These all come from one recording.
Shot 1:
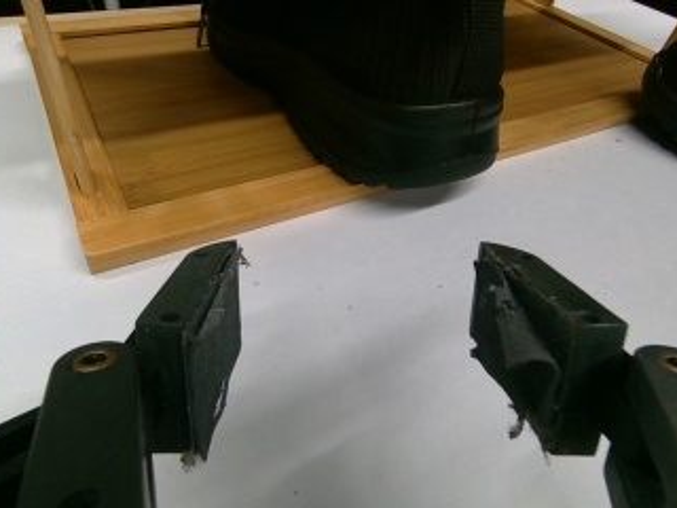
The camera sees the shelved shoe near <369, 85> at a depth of 196 mm.
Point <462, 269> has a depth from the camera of 201 mm.
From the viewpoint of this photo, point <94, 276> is 171 mm away.
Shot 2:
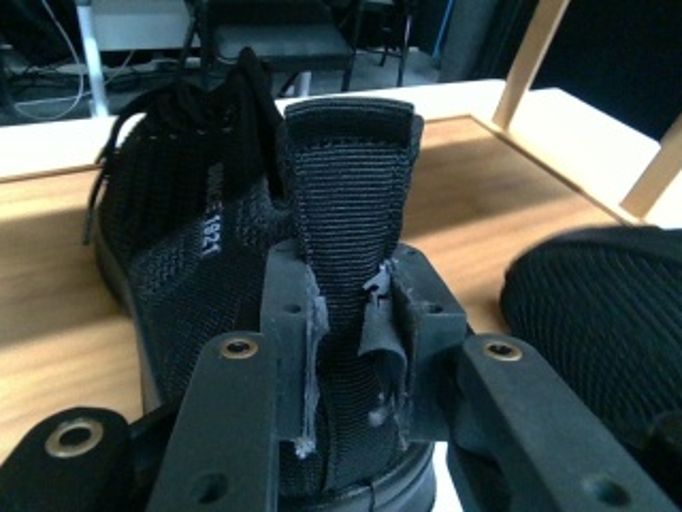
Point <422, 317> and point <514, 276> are 156 mm apart.
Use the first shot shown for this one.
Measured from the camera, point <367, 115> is 197 mm away.
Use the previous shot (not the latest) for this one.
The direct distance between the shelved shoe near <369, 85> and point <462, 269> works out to 88 mm.
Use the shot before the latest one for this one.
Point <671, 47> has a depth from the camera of 304 mm.
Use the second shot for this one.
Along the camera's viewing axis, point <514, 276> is 220 mm out.
